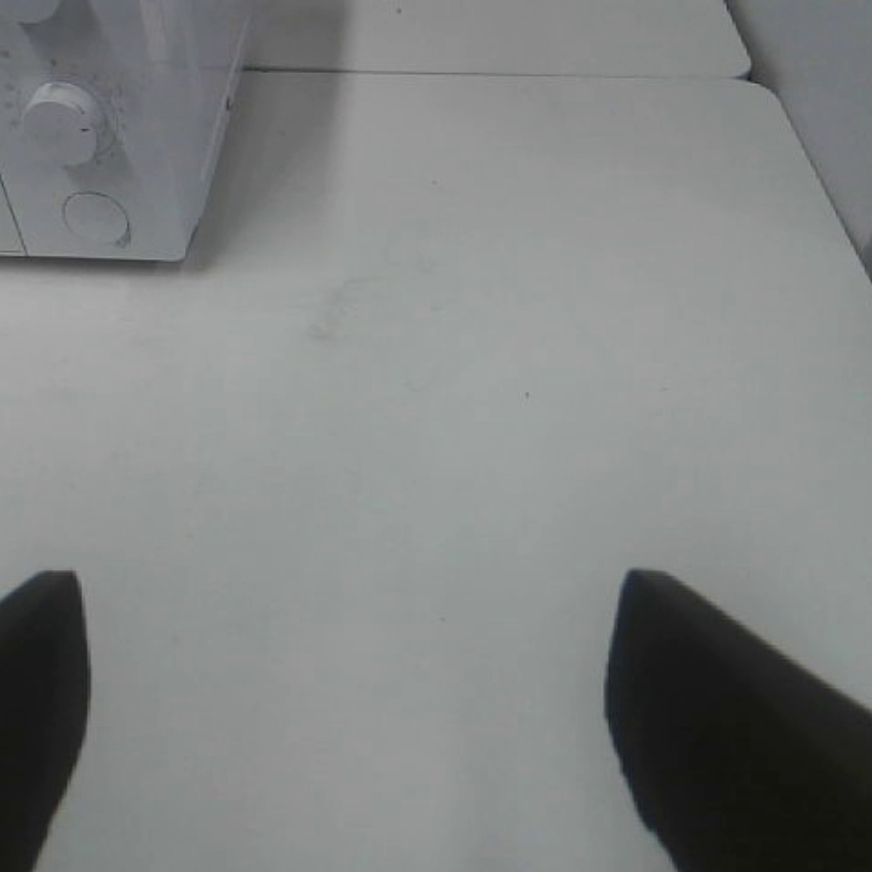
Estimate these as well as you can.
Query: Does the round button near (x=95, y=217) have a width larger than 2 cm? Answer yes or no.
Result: Yes
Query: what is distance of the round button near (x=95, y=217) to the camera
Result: Roughly 50 cm
